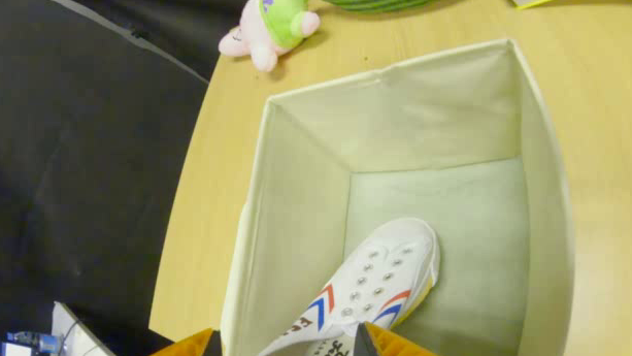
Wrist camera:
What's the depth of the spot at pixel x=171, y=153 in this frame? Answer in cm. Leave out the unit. 100.0
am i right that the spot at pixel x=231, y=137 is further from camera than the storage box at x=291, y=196 Yes
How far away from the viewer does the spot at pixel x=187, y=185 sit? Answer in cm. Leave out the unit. 63.8
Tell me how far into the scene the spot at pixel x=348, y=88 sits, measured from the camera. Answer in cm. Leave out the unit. 24.6
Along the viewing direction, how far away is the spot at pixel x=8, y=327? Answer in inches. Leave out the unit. 26.3
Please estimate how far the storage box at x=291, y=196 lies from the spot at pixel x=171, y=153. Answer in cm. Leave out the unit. 84.2
